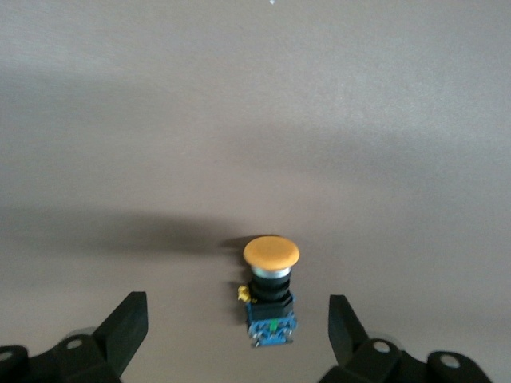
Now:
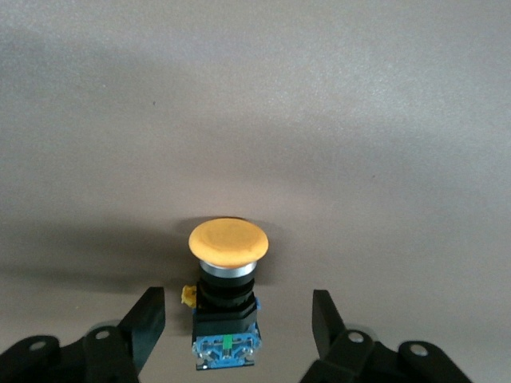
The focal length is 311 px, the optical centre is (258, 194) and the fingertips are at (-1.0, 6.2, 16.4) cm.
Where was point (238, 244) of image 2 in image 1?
[278, 254]
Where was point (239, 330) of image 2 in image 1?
[282, 316]
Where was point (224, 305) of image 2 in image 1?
[271, 298]
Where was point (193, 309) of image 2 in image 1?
[248, 302]
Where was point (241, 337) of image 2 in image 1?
[283, 321]
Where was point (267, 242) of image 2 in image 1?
[298, 252]
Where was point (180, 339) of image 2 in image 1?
[238, 327]
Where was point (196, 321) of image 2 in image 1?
[250, 311]
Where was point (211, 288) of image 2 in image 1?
[260, 286]
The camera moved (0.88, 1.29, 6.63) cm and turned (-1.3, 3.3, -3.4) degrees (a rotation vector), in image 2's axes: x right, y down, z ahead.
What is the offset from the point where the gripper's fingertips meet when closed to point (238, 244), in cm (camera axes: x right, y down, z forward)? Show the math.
In image 1: (278, 254)
Lens distortion: small
Corrected for the turn = (278, 254) rotated by (1.3, -3.3, 3.4) degrees = (257, 247)
Parallax in x = 257 - 238 = 19 px
Pixels from centre = 257 - 258 = -1 px
Depth = (focal length × move right - pixels from centre × move ahead) / parallax = (311 × 0.88 - (-1) × 6.63) / 19 = (273.68 - (-6.63)) / 19 = 280.31 / 19 = 14.8 cm
Right of the camera = (x - centre x) × depth / focal length = (238 - 258) × 14.8 / 311 = -1.0 cm
Down from the camera = (y - centre y) × depth / focal length = (244 - 194) × 14.8 / 311 = 2.4 cm
Offset = (right, down, depth) - fingertips = (-1.0, 2.4, 14.8) - (-1.0, 6.2, 16.4) = (0.0, -3.8, -1.6) cm
Between the fingers? no
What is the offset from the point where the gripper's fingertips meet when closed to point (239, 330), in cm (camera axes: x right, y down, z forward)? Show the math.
In image 1: (282, 316)
Lens distortion: small
Corrected for the turn = (282, 316) rotated by (1.3, -3.3, 3.4) degrees = (257, 308)
Parallax in y = 308 - 330 = -22 px
Pixels from centre = 308 - 194 = 114 px
Depth = (focal length × move down - pixels from centre × move ahead) / parallax = (311 × 1.29 - 114 × 6.63) / (-22) = (401.19 - 755.82) / (-22) = -354.63 / (-22) = 16.1 cm
Right of the camera = (x - centre x) × depth / focal length = (239 - 258) × 16.1 / 311 = -1.0 cm
Down from the camera = (y - centre y) × depth / focal length = (330 - 194) × 16.1 / 311 = 7.0 cm
Offset = (right, down, depth) - fingertips = (-1.0, 7.0, 16.1) - (-1.0, 6.2, 16.4) = (0.0, 0.8, -0.3) cm
Between the fingers? yes
